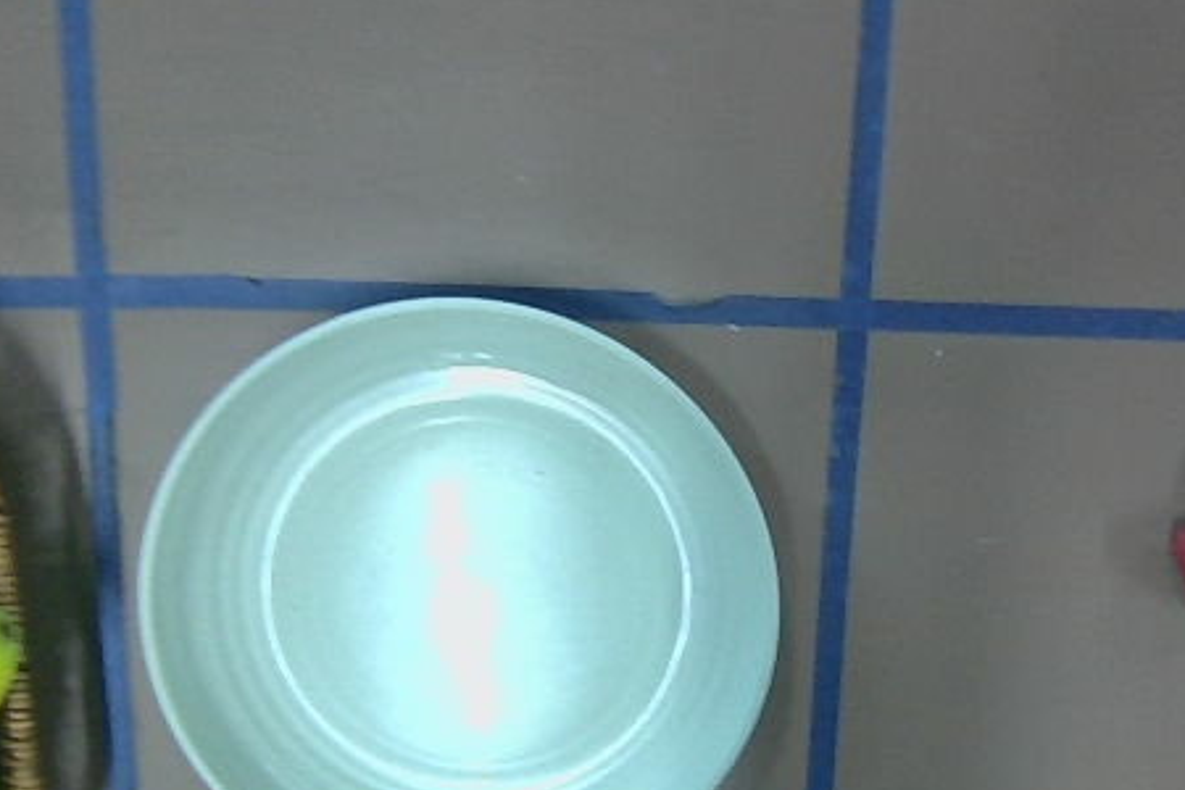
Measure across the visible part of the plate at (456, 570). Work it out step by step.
Physical size ≈ 19.7 cm
Edge pixels: (143, 559), (776, 636)
Size in the image = √((776 - 143)² + (636 - 559)²) = 638 px
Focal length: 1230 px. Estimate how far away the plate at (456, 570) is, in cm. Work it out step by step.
Distance = focal length · physical size / size in the image = 1230 · 19.7 / 638 = 38.0 cm
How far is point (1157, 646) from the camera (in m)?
0.42
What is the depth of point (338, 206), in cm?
38.1
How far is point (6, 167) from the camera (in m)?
0.38
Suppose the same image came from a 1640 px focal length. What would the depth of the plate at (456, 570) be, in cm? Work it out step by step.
Distance = focal length · physical size / size in the image = 1640 · 19.7 / 638 = 50.6 cm
